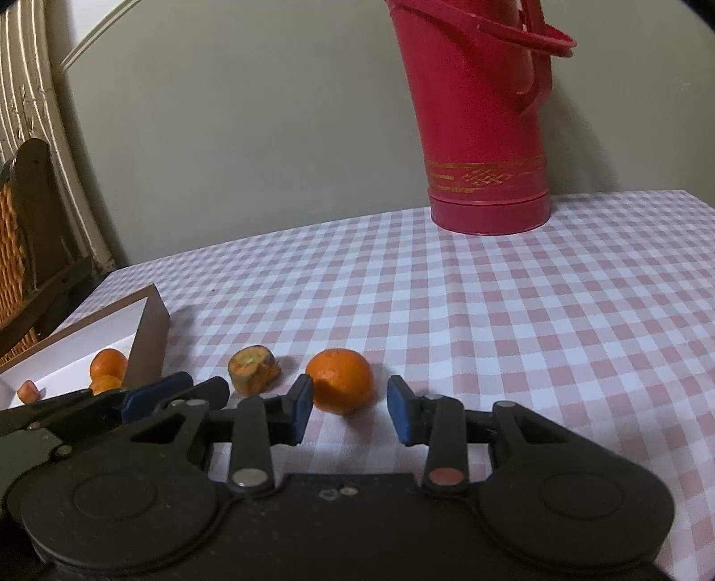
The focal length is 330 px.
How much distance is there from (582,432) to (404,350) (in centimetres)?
12.5

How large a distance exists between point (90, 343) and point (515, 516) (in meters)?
0.428

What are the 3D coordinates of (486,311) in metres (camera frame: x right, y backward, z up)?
(0.099, -0.228, -0.006)

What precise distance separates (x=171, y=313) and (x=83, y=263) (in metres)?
0.447

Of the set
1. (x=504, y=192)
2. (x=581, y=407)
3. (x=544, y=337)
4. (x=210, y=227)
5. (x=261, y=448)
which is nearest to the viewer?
(x=261, y=448)

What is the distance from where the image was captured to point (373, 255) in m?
0.349

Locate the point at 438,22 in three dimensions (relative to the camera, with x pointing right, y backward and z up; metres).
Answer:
(0.081, -0.217, 0.258)

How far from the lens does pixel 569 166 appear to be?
0.377 m

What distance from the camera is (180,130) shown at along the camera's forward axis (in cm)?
47.0

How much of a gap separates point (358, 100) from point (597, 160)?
36.3cm

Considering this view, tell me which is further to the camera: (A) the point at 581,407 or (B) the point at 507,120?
(B) the point at 507,120

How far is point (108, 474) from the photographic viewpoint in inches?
1.83

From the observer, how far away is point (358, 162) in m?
0.457

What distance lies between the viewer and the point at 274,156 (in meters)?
0.473

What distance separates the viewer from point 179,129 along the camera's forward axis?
0.469 meters

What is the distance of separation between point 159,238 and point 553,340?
2.267 ft

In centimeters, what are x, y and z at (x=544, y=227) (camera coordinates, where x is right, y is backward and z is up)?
(21.3, -31.6, 8.2)

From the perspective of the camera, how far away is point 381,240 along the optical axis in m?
0.378

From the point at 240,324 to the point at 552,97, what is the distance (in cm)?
48.7

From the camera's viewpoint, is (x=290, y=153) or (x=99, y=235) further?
(x=99, y=235)

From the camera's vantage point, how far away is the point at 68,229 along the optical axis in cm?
55.5

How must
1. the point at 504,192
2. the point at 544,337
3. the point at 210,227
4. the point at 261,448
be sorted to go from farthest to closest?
the point at 210,227 → the point at 504,192 → the point at 544,337 → the point at 261,448

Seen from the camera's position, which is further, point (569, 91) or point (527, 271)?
point (569, 91)
